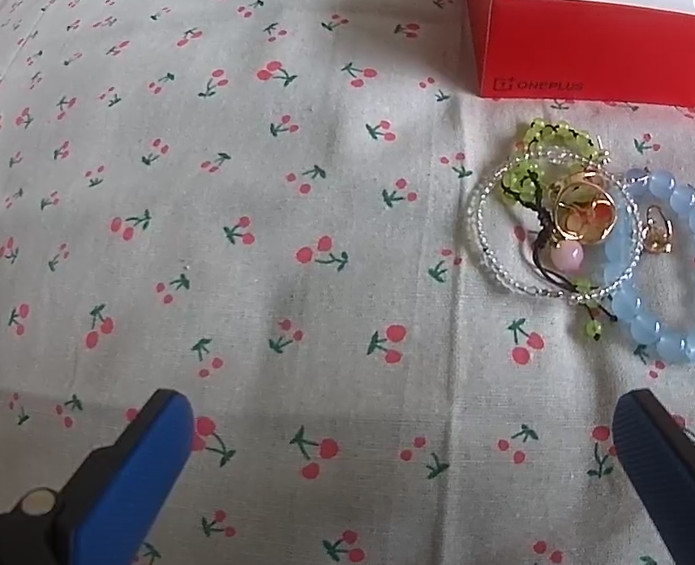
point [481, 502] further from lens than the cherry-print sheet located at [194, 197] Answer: No
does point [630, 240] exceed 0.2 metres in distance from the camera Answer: No
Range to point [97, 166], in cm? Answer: 20.5 centimetres
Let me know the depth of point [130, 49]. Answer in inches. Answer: 9.1 inches
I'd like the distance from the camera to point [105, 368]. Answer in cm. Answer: 16.9 centimetres
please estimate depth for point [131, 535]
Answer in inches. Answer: 3.0 inches
